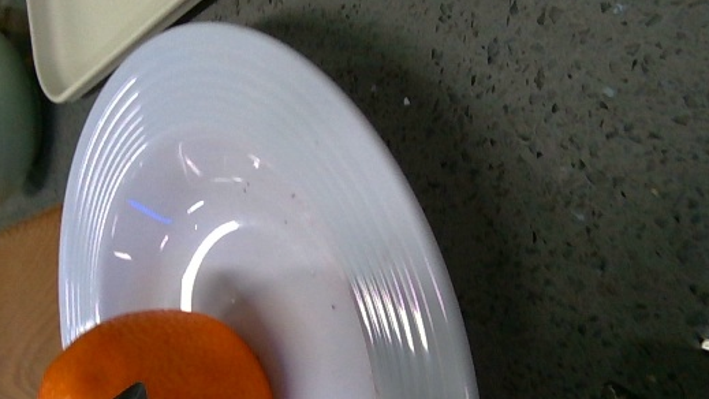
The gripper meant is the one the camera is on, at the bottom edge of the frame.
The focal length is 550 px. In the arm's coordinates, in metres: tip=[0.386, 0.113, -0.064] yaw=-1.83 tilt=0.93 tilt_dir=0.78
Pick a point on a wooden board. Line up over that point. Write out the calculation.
Wooden board: pixel (11, 268)
Where the gripper would land: (416, 380)
Gap right in the image ≈ -0.366 m
Gap up in the image ≈ -0.006 m (measured in the arm's xy plane; from this camera angle, the point appears above the landing spot)
Image right, in the arm's axes = (cos(yaw), sin(yaw)) = (cos(-1.83), sin(-1.83)) = (-0.256, -0.967)
Image up, in the arm's axes = (-sin(yaw), cos(yaw)) = (0.967, -0.256)
Move = gap right · image right + gap up · image up = -0.366 · (-0.256, -0.967) + (-0.006) · (0.967, -0.256) = (0.088, 0.355) m
Goal = tip + move = (0.386, 0.113) + (0.088, 0.355) = (0.474, 0.468) m
Length of the move = √(0.088² + 0.355²) = 0.366 m
Already lined up (within 0.02 m)? 0.366 ≥ 0.02, so no
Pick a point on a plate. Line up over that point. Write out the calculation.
Plate: pixel (237, 193)
Where the gripper would land: (416, 380)
Gap right in the image ≈ -0.091 m
Gap up in the image ≈ 0.041 m
Image right, in the arm's axes = (cos(yaw), sin(yaw)) = (cos(-1.83), sin(-1.83)) = (-0.256, -0.967)
Image up, in the arm's axes = (-sin(yaw), cos(yaw)) = (0.967, -0.256)
Move = gap right · image right + gap up · image up = -0.091 · (-0.256, -0.967) + 0.041 · (0.967, -0.256) = (0.063, 0.078) m
Goal = tip + move = (0.386, 0.113) + (0.063, 0.078) = (0.449, 0.191) m
Length of the move = √(0.063² + 0.078²) = 0.100 m
Already lined up (within 0.02 m)? 0.100 ≥ 0.02, so no
